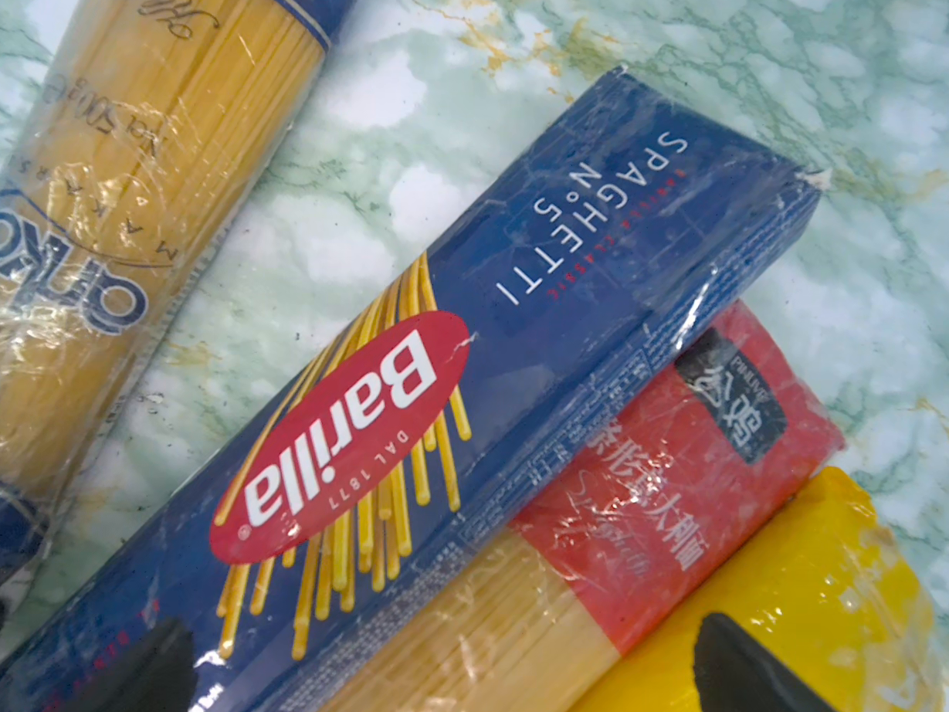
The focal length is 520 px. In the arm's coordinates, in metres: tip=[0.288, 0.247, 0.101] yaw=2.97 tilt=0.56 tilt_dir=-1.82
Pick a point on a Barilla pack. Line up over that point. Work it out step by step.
Barilla pack: pixel (625, 230)
Where the gripper would land: (430, 580)
Error right in the picture ≈ 0.053 m
Error up in the picture ≈ 0.084 m
Picture right, in the arm's axes = (cos(yaw), sin(yaw)) = (cos(2.97), sin(2.97)) = (-0.985, 0.171)
Picture up, in the arm's axes = (-sin(yaw), cos(yaw)) = (-0.171, -0.985)
Move = error right × picture right + error up × picture up = 0.053 × (-0.985, 0.171) + 0.084 × (-0.171, -0.985) = (-0.067, -0.074) m
Goal = tip + move = (0.288, 0.247) + (-0.067, -0.074) = (0.221, 0.173) m
Length of the move = √((-0.067)² + (-0.074)²) = 0.100 m
Lined up already (within 0.02 m)? 0.100 ≥ 0.02, so no
